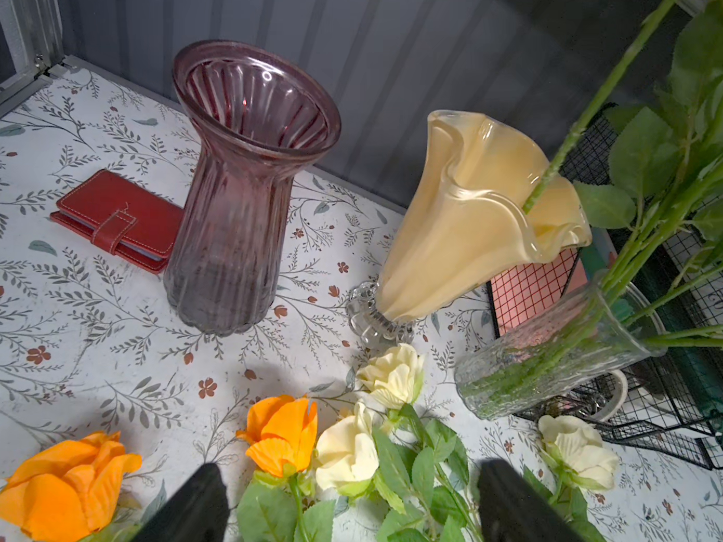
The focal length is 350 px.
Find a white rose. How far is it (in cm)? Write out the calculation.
Location: (573, 441)
Endpoints: (565, 470), (592, 428)
Apparent size = √((592 - 565)² + (470 - 428)²) = 50 px
Actual size ≈ 5.6 cm
Distance = focal length × actual size / apparent size = 350 × 5.6 / 50 = 39.2 cm
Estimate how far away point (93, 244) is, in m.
0.321
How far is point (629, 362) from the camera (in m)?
0.293
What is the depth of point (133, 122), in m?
0.432
